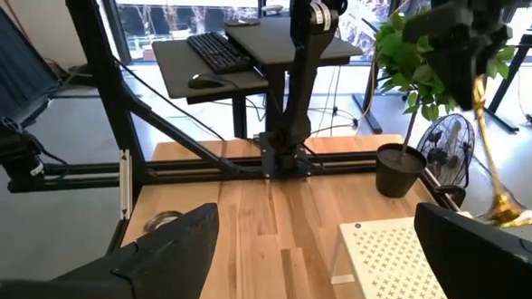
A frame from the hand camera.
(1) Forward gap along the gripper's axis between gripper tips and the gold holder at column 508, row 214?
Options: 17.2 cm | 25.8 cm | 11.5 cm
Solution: 17.2 cm
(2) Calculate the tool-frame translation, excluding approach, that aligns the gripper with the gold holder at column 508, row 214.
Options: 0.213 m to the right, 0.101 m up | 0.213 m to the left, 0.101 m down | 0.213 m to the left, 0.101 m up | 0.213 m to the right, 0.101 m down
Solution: 0.213 m to the right, 0.101 m down
